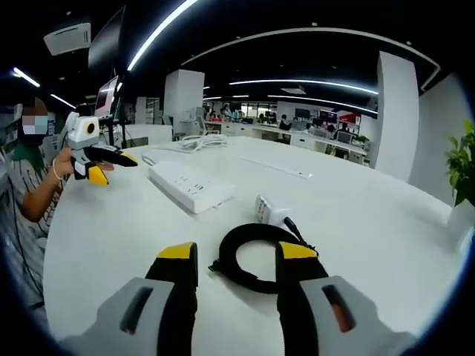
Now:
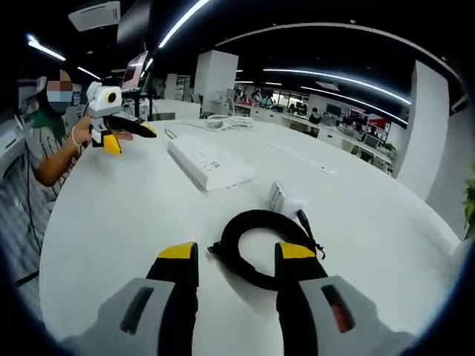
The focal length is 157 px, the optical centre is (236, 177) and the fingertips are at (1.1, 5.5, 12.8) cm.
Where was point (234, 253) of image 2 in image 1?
[234, 266]
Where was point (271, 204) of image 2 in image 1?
[258, 217]
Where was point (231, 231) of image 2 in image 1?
[226, 246]
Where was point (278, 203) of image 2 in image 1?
[265, 215]
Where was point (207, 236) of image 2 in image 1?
[204, 255]
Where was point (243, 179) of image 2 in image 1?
[227, 197]
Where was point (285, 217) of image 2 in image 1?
[274, 226]
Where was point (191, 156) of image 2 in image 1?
[173, 181]
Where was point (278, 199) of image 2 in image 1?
[265, 211]
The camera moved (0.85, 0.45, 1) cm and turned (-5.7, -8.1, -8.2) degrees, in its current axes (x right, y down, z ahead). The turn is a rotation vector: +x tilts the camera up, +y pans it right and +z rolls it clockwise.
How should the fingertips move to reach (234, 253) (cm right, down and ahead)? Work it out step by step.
Same point in image 1: (234, 266)
Lens distortion: too large to triangulate
Depth by eye ~ 12.5 cm
Right of the camera ~ -0.2 cm
Down from the camera ~ 6.6 cm
From the fingertips = (right, down, depth) - fingertips = (-0.2, 6.6, 12.5) - (1.1, 5.5, 12.8) = (-1.3, 1.1, -0.3) cm
Between the fingers? maybe
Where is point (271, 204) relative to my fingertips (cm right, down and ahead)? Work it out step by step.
Same point in image 1: (258, 217)
Lens distortion: small
With the camera's turn undone = (258, 217) rotated by (5.7, 8.1, 8.2) degrees = (276, 206)
Disparity in x = 276 - 271 = 5 px, too small to triangulate
Depth by eye ~ 21.0 cm
Right of the camera = (x - centre x) * depth / focal length = (271 - 236) * 21.0 / 157 = 4.7 cm
Down from the camera = (y - centre y) * depth / focal length = (204 - 177) * 21.0 / 157 = 3.6 cm
From the fingertips = (right, down, depth) - fingertips = (4.7, 3.6, 21.0) - (1.1, 5.5, 12.8) = (3.6, -1.9, 8.2) cm
Between the fingers? no
